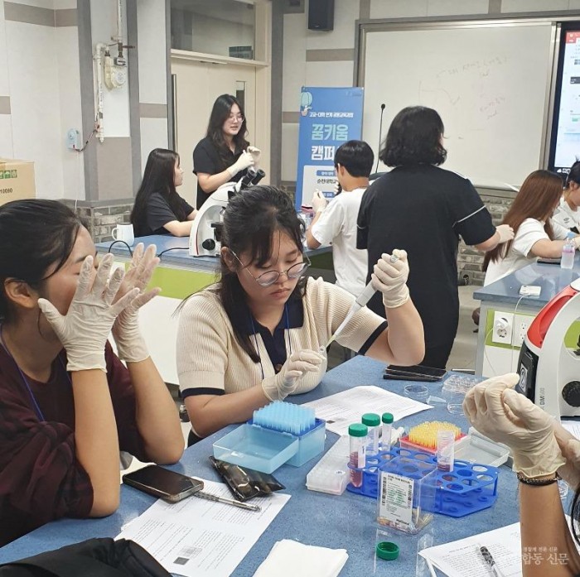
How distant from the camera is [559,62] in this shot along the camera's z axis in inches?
208

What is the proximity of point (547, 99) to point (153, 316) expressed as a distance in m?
3.76

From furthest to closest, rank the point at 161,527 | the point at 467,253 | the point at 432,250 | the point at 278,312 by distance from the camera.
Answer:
the point at 467,253 > the point at 432,250 > the point at 278,312 > the point at 161,527

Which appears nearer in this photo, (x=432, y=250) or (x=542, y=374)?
(x=542, y=374)

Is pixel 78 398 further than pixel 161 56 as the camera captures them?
No

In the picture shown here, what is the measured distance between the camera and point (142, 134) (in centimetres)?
505

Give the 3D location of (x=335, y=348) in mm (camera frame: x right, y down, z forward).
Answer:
(294, 386, 4242)

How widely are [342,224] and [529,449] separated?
2.41 meters

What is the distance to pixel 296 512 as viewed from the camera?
4.02 ft

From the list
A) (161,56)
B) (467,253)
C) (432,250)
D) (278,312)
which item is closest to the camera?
(278,312)

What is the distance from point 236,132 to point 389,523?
351 cm

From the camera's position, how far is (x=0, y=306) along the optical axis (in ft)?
4.29

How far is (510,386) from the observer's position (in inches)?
38.6

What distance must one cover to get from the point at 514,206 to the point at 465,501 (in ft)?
8.39

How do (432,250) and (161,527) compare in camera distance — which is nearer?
(161,527)

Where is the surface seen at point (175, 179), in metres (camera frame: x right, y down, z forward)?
(-0.66, -0.62, 3.79)

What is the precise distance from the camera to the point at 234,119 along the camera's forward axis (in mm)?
4258

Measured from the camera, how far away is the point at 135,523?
1.18m

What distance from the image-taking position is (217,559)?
1084 millimetres

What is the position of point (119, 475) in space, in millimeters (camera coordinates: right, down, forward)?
(-329, 362, 1283)

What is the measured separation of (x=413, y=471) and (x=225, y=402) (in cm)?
51

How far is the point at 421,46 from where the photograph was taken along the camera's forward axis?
19.0ft

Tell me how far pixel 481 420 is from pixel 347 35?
5742 mm
